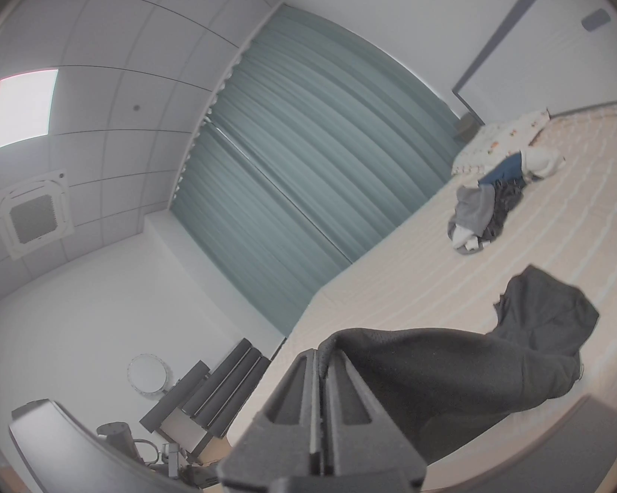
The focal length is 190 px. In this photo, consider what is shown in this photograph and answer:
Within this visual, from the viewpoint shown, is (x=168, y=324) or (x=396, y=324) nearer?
(x=396, y=324)

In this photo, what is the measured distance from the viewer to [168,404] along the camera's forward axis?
1367mm

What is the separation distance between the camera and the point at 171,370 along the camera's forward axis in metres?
1.841

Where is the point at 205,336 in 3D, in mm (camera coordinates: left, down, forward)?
(1468, 1261, 2396)

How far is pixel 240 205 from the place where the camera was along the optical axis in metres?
2.301

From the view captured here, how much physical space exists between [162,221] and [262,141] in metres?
2.115

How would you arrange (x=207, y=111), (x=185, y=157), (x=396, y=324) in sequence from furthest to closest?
(x=185, y=157)
(x=207, y=111)
(x=396, y=324)

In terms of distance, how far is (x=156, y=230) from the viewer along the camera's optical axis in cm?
250.3

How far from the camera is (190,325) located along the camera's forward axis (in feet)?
7.747

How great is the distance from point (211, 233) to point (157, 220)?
102.8 centimetres

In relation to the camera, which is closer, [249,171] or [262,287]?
[249,171]

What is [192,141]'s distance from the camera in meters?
2.225

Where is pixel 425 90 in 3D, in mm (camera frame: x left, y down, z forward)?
(-1009, -1373, 1236)

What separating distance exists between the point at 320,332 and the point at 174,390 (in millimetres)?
1943

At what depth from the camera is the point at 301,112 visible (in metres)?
1.678

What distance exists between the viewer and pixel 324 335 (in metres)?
0.889

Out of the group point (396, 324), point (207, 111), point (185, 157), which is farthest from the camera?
point (185, 157)

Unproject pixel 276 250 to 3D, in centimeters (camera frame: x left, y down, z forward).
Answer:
(38.3, 4.5, 233.6)

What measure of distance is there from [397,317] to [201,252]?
3007 mm

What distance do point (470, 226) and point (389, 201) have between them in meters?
1.320

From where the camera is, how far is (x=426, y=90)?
1.231 m

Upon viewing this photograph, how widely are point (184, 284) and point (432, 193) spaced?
3.328 metres

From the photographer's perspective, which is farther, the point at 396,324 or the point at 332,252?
the point at 332,252
